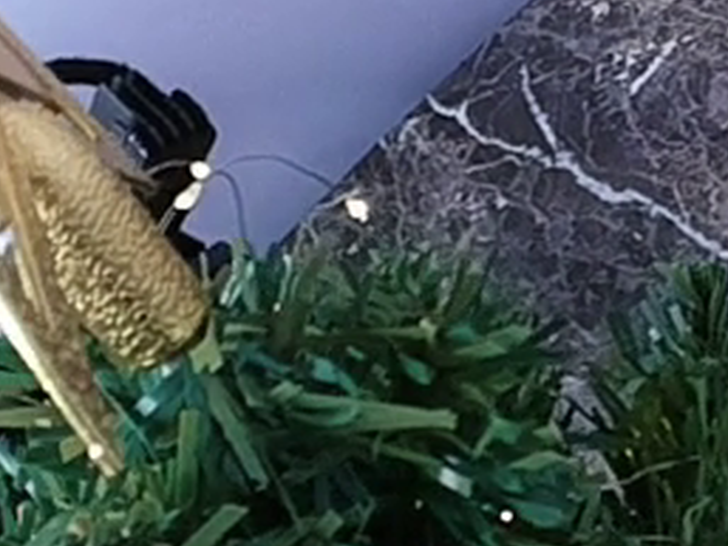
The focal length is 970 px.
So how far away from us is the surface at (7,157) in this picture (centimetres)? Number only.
8.7
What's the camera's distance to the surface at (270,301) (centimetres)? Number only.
11.6
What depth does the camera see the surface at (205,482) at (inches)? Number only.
3.9
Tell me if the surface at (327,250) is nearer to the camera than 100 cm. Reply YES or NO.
YES
